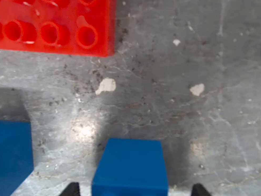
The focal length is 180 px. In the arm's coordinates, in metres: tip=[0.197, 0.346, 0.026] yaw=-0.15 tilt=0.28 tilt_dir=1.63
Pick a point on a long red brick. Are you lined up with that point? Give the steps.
Long red brick: pixel (38, 12)
Where the gripper would land: (138, 191)
Offset right in the image ≈ -0.047 m
Offset up in the image ≈ 0.084 m
Image right, in the arm's axes = (cos(yaw), sin(yaw)) = (cos(-0.15), sin(-0.15)) = (0.989, -0.149)
Image up, in the arm's axes = (-sin(yaw), cos(yaw)) = (0.149, 0.989)
Move = offset right × image right + offset up × image up = -0.047 × (0.989, -0.149) + 0.084 × (0.149, 0.989) = (-0.034, 0.090) m
Target = tip + move = (0.197, 0.346) + (-0.034, 0.090) = (0.163, 0.436) m
Length of the move = √((-0.034)² + 0.090²) = 0.096 m
Lined up (within 0.02 m)? 0.096 ≥ 0.02, so no
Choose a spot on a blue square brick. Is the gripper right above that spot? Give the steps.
Blue square brick: pixel (129, 178)
Where the gripper would land: (138, 191)
Offset right in the image ≈ -0.004 m
Offset up in the image ≈ 0.019 m
Image right, in the arm's axes = (cos(yaw), sin(yaw)) = (cos(-0.15), sin(-0.15)) = (0.989, -0.149)
Image up, in the arm's axes = (-sin(yaw), cos(yaw)) = (0.149, 0.989)
Move = offset right × image right + offset up × image up = -0.004 × (0.989, -0.149) + 0.019 × (0.149, 0.989) = (-0.001, 0.019) m
Target = tip + move = (0.197, 0.346) + (-0.001, 0.019) = (0.196, 0.365) m
Length of the move = √((-0.001)² + 0.019²) = 0.019 m
Lined up (within 0.02 m)? 0.019 < 0.02, so yes
